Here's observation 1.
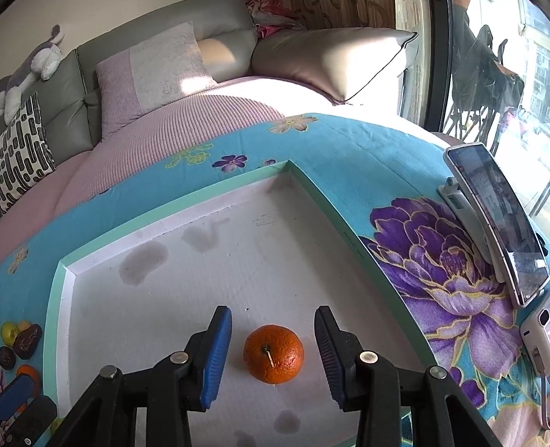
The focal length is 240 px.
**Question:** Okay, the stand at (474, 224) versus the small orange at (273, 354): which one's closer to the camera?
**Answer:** the small orange

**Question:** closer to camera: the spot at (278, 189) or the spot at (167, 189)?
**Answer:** the spot at (278, 189)

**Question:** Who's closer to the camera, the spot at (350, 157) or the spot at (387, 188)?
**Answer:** the spot at (387, 188)

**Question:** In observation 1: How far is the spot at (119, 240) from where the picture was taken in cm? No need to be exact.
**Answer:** 22 centimeters

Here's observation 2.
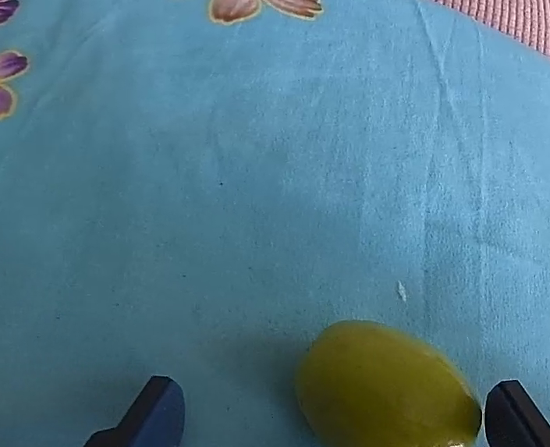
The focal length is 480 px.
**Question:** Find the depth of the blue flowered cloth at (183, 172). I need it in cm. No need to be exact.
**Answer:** 16 centimeters

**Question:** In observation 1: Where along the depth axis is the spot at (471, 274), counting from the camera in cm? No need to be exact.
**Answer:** 15 centimeters

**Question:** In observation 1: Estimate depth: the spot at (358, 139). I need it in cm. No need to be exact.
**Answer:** 31 centimeters

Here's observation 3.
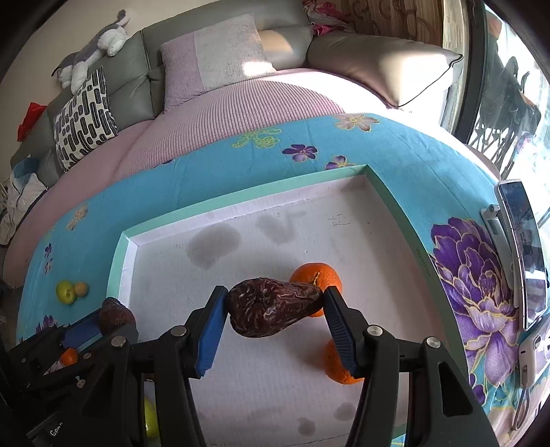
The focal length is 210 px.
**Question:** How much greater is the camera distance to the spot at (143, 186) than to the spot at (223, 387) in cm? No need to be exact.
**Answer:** 18 centimeters

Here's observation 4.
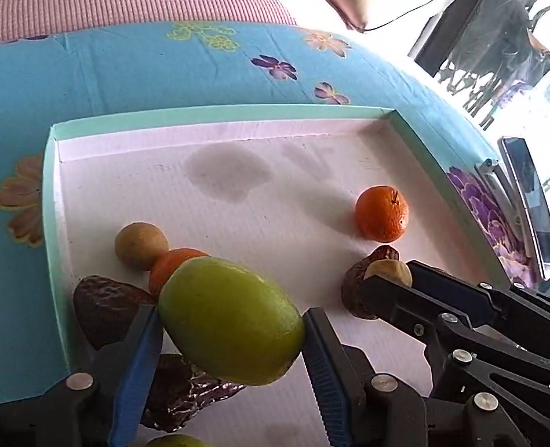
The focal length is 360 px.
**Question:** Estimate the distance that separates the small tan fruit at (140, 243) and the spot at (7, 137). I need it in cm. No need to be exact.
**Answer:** 14 centimeters

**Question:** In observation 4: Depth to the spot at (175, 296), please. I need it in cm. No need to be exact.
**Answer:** 10 centimeters

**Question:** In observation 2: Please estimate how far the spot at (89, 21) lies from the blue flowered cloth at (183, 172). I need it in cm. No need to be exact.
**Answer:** 10 centimeters

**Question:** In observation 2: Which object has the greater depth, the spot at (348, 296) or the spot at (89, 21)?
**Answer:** the spot at (89, 21)

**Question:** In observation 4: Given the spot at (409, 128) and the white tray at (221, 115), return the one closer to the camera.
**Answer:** the white tray at (221, 115)

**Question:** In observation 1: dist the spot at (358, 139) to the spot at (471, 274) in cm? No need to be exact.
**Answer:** 23 centimeters

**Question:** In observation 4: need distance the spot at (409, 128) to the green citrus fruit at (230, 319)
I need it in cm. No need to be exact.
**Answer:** 27 centimeters

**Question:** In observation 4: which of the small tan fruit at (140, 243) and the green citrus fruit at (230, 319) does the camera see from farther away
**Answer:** the small tan fruit

